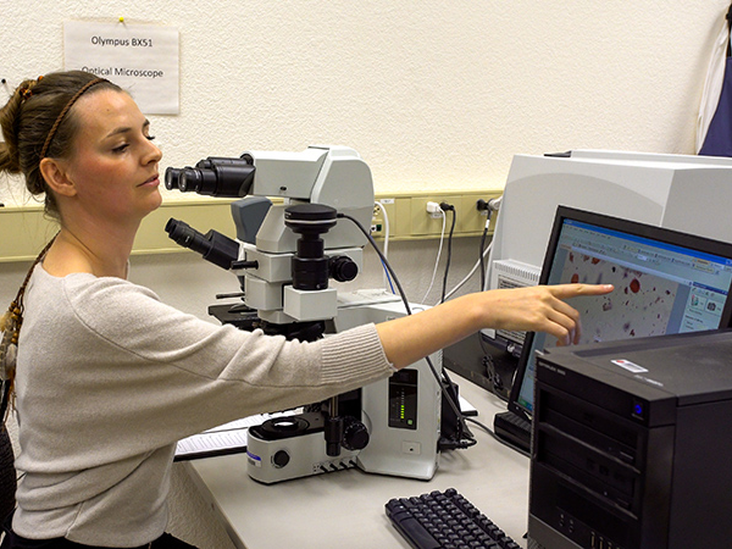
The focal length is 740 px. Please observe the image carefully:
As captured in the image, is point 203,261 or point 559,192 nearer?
point 559,192

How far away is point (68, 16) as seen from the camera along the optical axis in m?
1.72

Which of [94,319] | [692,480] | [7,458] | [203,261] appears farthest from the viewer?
[203,261]

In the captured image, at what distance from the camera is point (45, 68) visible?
1724mm

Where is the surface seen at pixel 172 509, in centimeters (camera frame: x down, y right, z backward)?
(65, -53, -201)

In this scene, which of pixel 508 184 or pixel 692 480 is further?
pixel 508 184

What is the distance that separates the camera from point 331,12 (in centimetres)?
199

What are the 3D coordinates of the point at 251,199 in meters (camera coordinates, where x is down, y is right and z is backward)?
(-0.14, -0.21, -1.36)

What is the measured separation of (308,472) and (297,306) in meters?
0.31

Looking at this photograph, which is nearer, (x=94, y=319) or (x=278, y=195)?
(x=94, y=319)

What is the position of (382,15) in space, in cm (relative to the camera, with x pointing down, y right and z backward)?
(-73, 5, -207)

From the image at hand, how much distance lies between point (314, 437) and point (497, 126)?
1347 mm

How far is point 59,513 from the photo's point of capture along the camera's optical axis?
1046mm

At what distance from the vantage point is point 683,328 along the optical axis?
938 millimetres

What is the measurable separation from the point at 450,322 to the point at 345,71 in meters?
1.24

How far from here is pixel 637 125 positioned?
2500 mm

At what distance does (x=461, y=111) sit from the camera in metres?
2.23

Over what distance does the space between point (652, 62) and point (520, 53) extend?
1.67 ft

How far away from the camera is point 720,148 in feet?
7.92

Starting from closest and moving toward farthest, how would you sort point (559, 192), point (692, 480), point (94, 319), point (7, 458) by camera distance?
1. point (692, 480)
2. point (94, 319)
3. point (7, 458)
4. point (559, 192)

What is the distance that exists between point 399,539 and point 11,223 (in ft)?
3.95

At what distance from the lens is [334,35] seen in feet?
6.60

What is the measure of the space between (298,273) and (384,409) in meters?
0.31
